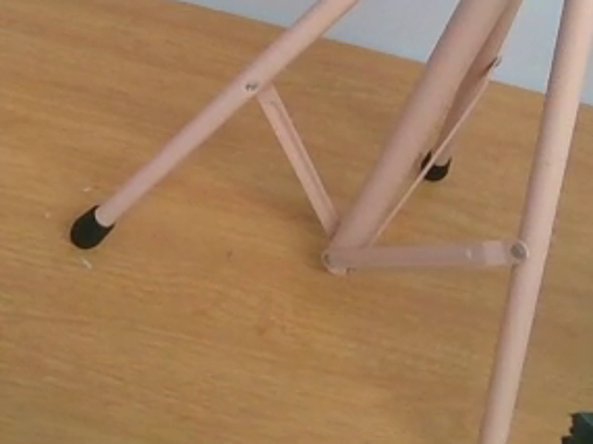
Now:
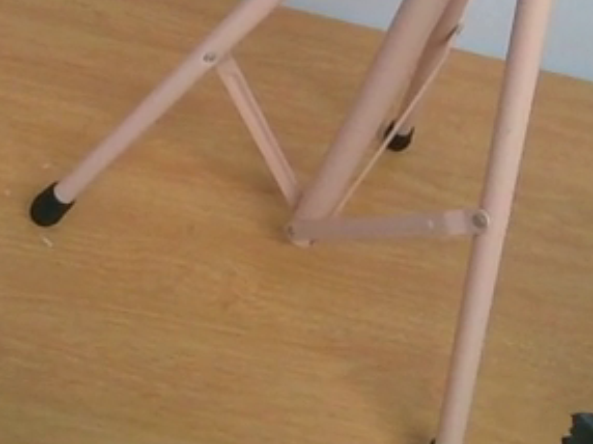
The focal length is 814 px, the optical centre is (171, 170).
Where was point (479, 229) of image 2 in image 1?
[518, 260]
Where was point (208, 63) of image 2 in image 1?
[249, 91]
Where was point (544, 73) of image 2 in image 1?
[584, 107]
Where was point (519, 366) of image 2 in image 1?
[557, 400]
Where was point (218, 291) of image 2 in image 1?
[254, 317]
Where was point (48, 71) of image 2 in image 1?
[90, 97]
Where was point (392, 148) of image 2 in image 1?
[429, 178]
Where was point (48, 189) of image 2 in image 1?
[89, 213]
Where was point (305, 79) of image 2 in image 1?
[343, 109]
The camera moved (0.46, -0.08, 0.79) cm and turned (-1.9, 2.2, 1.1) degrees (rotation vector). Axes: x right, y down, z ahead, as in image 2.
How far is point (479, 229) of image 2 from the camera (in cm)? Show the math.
Match in image 1: (518, 260)
Lens distortion: small
With the camera's turn undone = (518, 260) rotated by (1.9, -2.2, -1.1) degrees = (482, 225)
Disparity in y = 225 - 229 = -4 px, too small to triangulate
Depth: about 35.6 cm
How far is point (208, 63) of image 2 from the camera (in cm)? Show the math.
Match in image 1: (249, 91)
Lens distortion: small
With the camera's turn undone = (249, 91) rotated by (1.9, -2.2, -1.1) degrees = (216, 63)
Disparity in x = 216 - 208 = 8 px, too small to triangulate
Depth: about 39.5 cm
